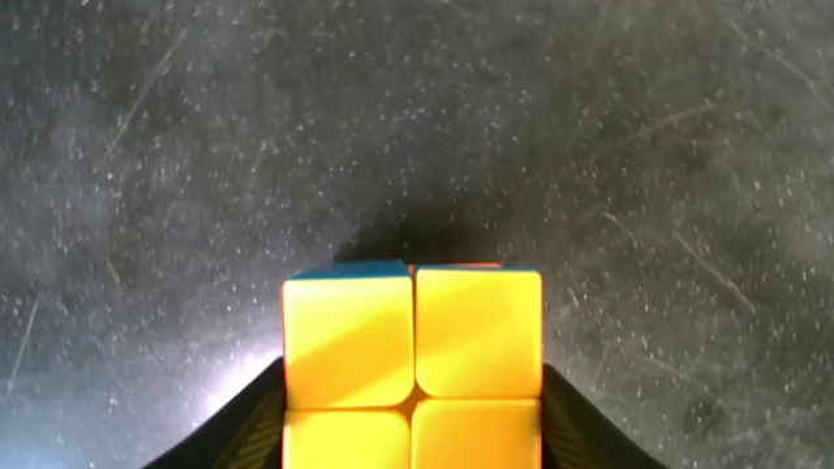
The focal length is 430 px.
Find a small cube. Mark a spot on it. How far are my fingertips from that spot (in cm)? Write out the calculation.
Where the fingertips would meet: pixel (416, 369), depth: about 9.9 cm
Small cube: pixel (473, 440), depth: about 6.9 cm
Forward = object depth - fingertip depth = 6.9 - 9.9 = -3.0 cm
Right of the fingertips: about 0.9 cm
Down from the fingertips: about 0.2 cm
Straight-line distance = sqrt(forward^2 + right^2 + down^2) = sqrt((-3.0)^2 + 0.9^2 + 0.2^2) = 3.1 cm
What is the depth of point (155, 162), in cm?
13.1
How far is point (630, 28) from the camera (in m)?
0.13
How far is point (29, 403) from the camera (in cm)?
12.7
